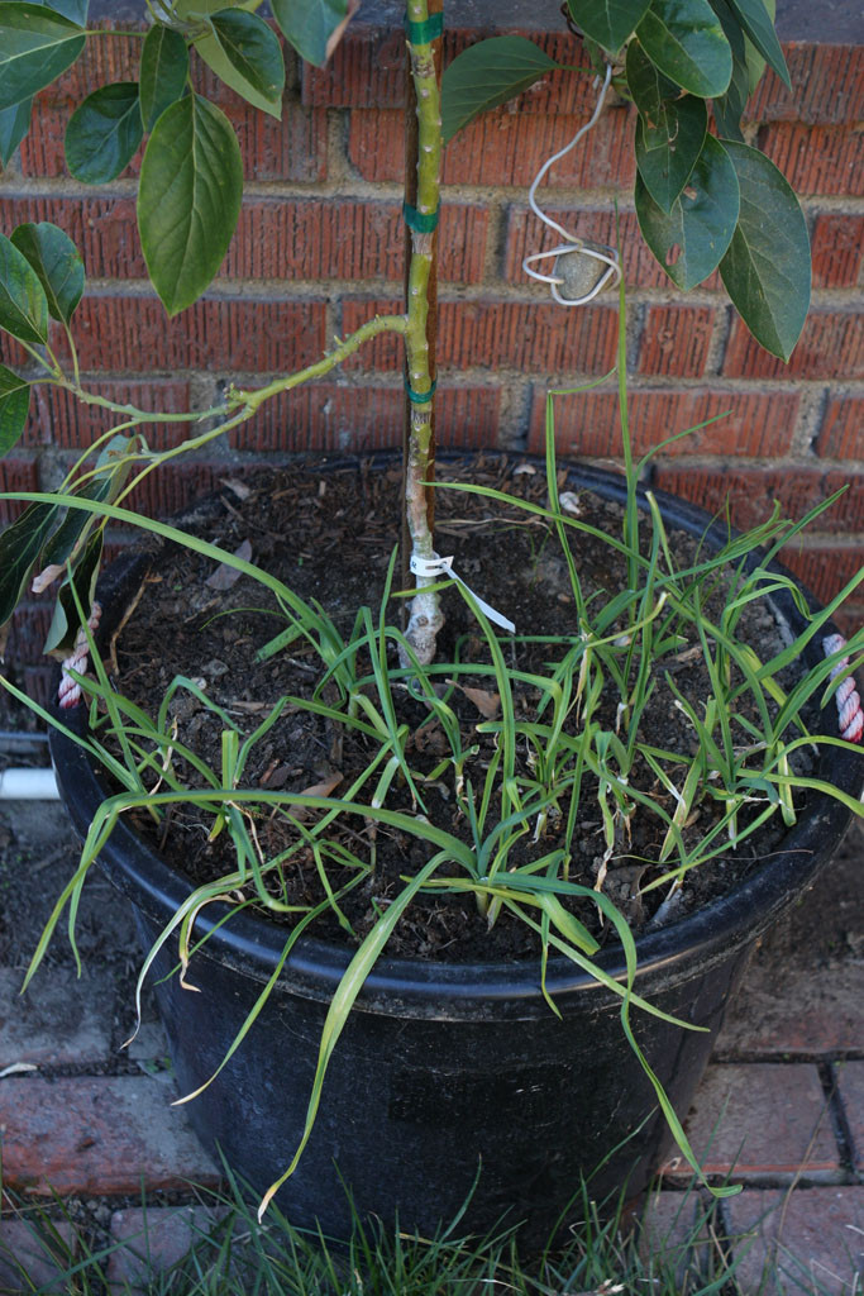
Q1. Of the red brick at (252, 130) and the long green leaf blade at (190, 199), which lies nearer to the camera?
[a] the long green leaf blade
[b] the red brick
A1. [a]

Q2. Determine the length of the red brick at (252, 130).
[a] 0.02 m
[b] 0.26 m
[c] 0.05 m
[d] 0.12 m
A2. [b]

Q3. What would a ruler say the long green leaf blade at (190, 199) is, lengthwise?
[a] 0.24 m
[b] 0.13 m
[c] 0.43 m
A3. [b]

